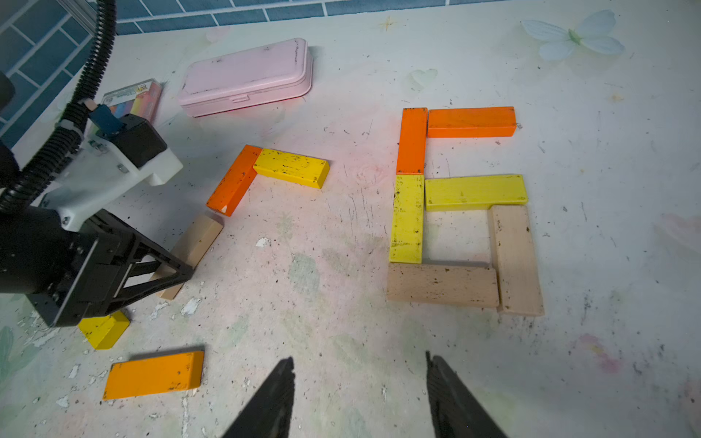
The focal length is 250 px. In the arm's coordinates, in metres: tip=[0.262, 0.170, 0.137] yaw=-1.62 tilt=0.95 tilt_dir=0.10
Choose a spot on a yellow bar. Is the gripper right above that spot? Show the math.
Yellow bar: pixel (407, 218)
Going straight down, the gripper lands at: (385, 364)
Gap right in the picture ≈ 0.028 m
Gap up in the picture ≈ 0.117 m
Picture right, in the arm's axes = (cos(yaw), sin(yaw)) = (cos(-1.62), sin(-1.62)) = (-0.049, -0.999)
Picture up, in the arm's axes = (-sin(yaw), cos(yaw)) = (0.999, -0.049)
Move = gap right · picture right + gap up · picture up = 0.028 · (-0.049, -0.999) + 0.117 · (0.999, -0.049) = (0.116, -0.034) m
Target = tip + move = (0.262, 0.170) + (0.116, -0.034) = (0.378, 0.136) m
Distance to move = √(0.116² + (-0.034)²) = 0.121 m
Lined up (within 0.02 m)? 0.121 ≥ 0.02, so no
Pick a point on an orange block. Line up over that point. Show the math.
Orange block: pixel (461, 122)
Going straight down, the gripper lands at: (385, 364)
Gap right in the picture ≈ 0.095 m
Gap up in the picture ≈ 0.223 m
Picture right, in the arm's axes = (cos(yaw), sin(yaw)) = (cos(-1.62), sin(-1.62)) = (-0.049, -0.999)
Picture up, in the arm's axes = (-sin(yaw), cos(yaw)) = (0.999, -0.049)
Move = gap right · picture right + gap up · picture up = 0.095 · (-0.049, -0.999) + 0.223 · (0.999, -0.049) = (0.218, -0.106) m
Target = tip + move = (0.262, 0.170) + (0.218, -0.106) = (0.480, 0.064) m
Distance to move = √(0.218² + (-0.106)²) = 0.242 m
Already lined up (within 0.02 m)? 0.242 ≥ 0.02, so no
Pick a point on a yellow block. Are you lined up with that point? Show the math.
Yellow block: pixel (471, 192)
Going straight down, the gripper lands at: (385, 364)
Gap right in the picture ≈ 0.090 m
Gap up in the picture ≈ 0.139 m
Picture right, in the arm's axes = (cos(yaw), sin(yaw)) = (cos(-1.62), sin(-1.62)) = (-0.049, -0.999)
Picture up, in the arm's axes = (-sin(yaw), cos(yaw)) = (0.999, -0.049)
Move = gap right · picture right + gap up · picture up = 0.090 · (-0.049, -0.999) + 0.139 · (0.999, -0.049) = (0.134, -0.097) m
Target = tip + move = (0.262, 0.170) + (0.134, -0.097) = (0.396, 0.073) m
Distance to move = √(0.134² + (-0.097)²) = 0.165 m
Lined up (within 0.02 m)? 0.165 ≥ 0.02, so no
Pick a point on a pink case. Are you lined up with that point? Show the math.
Pink case: pixel (261, 75)
Going straight down, the gripper lands at: (385, 364)
Gap right in the picture ≈ -0.154 m
Gap up in the picture ≈ 0.334 m
Picture right, in the arm's axes = (cos(yaw), sin(yaw)) = (cos(-1.62), sin(-1.62)) = (-0.049, -0.999)
Picture up, in the arm's axes = (-sin(yaw), cos(yaw)) = (0.999, -0.049)
Move = gap right · picture right + gap up · picture up = -0.154 · (-0.049, -0.999) + 0.334 · (0.999, -0.049) = (0.341, 0.137) m
Target = tip + move = (0.262, 0.170) + (0.341, 0.137) = (0.603, 0.307) m
Distance to move = √(0.341² + 0.137²) = 0.367 m
Lined up (within 0.02 m)? 0.367 ≥ 0.02, so no
